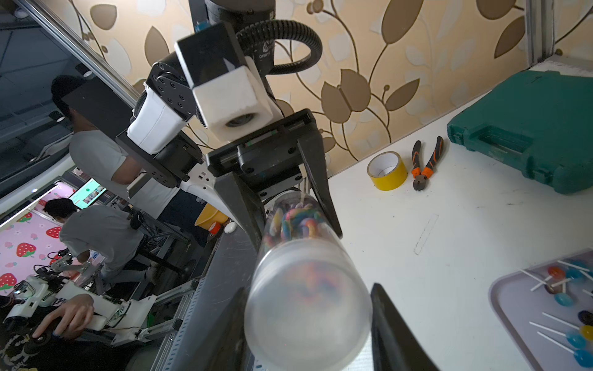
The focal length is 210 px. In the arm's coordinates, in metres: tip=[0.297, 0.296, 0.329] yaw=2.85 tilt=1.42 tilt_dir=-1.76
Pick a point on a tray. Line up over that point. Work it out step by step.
Tray: at (519, 305)
Where the gripper would land: (302, 299)
Gap right in the image ≈ 0.130 m
Gap up in the image ≈ 0.083 m (measured parallel to the ground, though from here the point appears below the landing spot)
Image right, in the arm's axes = (cos(yaw), sin(yaw)) = (cos(2.85), sin(2.85)) = (-0.958, 0.287)
Image up, in the arm's axes = (-sin(yaw), cos(yaw)) = (-0.287, -0.958)
Move = gap right × image right + gap up × image up = 0.130 × (-0.958, 0.287) + 0.083 × (-0.287, -0.958) = (-0.148, -0.042) m
New position = tip + move = (0.297, 0.296) + (-0.148, -0.042) = (0.149, 0.254) m
Distance to move = √((-0.148)² + (-0.042)²) = 0.154 m
Lined up before moving (within 0.02 m)? 0.154 ≥ 0.02, so no
